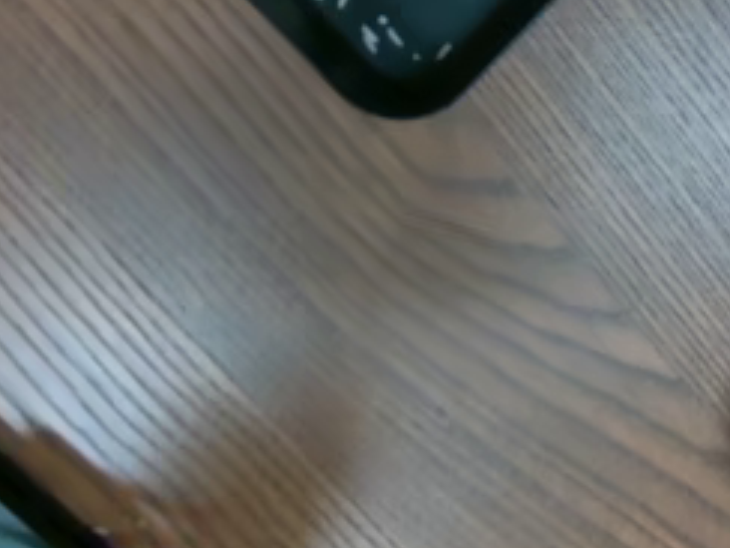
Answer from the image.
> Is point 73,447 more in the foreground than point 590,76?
no
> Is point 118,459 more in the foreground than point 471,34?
no
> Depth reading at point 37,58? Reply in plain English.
The z-distance from the camera to point 37,58 is 34.0 cm.
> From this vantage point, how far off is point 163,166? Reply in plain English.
From the lens, point 163,166 is about 34.4 cm away.
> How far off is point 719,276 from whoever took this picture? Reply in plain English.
The distance between the lens and point 719,276 is 32.9 cm.
